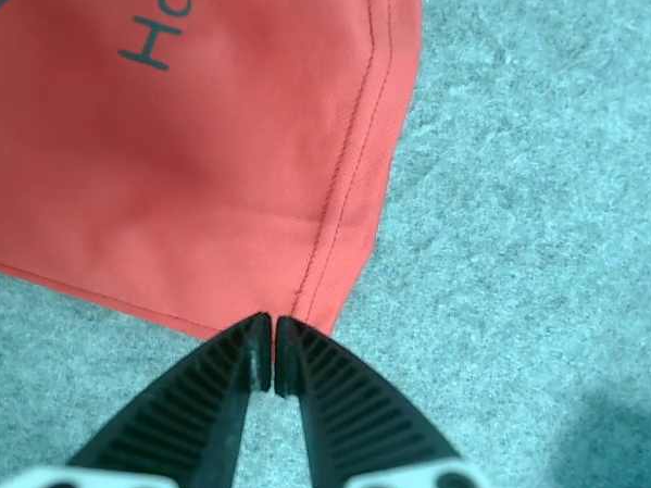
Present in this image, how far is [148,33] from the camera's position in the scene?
0.17m

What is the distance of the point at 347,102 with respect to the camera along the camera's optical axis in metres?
0.18

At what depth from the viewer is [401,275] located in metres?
0.20

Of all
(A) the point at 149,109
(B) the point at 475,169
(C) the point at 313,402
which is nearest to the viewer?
(C) the point at 313,402

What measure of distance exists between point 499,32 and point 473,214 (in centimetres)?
7.2

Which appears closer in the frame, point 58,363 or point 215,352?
point 215,352

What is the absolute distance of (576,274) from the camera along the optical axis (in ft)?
0.69

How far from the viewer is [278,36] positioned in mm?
178

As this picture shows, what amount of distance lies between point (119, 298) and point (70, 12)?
0.10 m

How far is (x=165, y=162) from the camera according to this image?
0.18 m

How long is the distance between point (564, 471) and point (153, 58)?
24.1 centimetres

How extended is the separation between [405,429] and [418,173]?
0.13 m

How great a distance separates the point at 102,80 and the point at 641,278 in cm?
22.9

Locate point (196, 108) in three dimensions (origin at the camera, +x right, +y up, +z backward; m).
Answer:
(-0.047, 0.050, -0.179)

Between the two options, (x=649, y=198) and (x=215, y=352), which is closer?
(x=215, y=352)

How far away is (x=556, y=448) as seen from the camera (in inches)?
8.65

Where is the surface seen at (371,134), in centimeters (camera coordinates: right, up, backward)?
(1.7, 4.2, -18.8)

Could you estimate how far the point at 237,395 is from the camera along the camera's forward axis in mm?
105

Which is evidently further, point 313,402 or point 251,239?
point 251,239

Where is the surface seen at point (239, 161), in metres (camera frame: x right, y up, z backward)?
(-0.032, 0.031, -0.184)

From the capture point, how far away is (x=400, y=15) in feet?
0.59

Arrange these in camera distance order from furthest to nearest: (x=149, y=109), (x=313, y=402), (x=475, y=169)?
(x=475, y=169) → (x=149, y=109) → (x=313, y=402)

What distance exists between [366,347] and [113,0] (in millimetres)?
162
